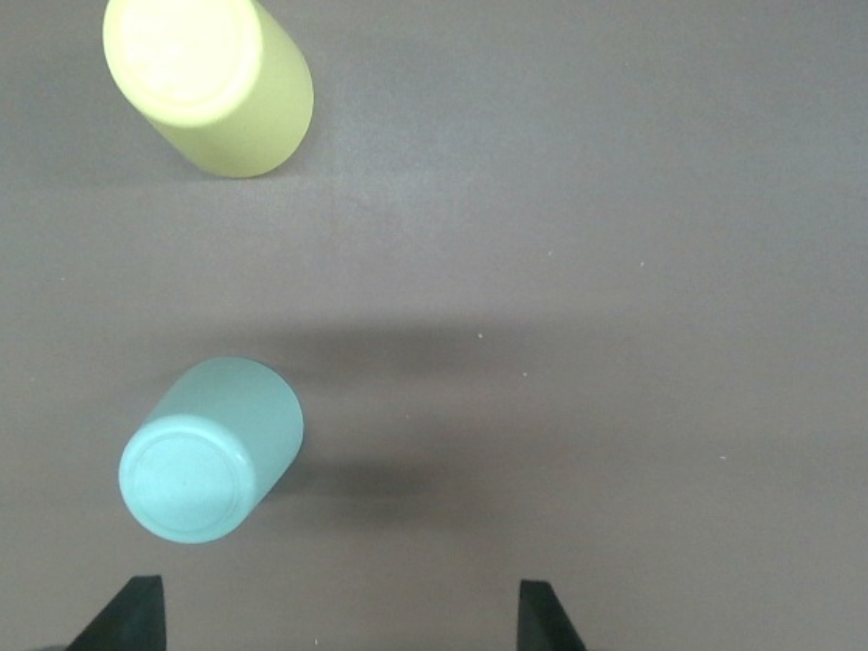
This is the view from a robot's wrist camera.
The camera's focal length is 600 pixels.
- width of the small light blue plastic cup at pixel (219, 438) (centimetres): 6
- depth at the yellow cup at pixel (213, 70) (centimetres): 21
- distance the small light blue plastic cup at pixel (219, 438) to the yellow cup at pixel (213, 70) (centimetres): 14
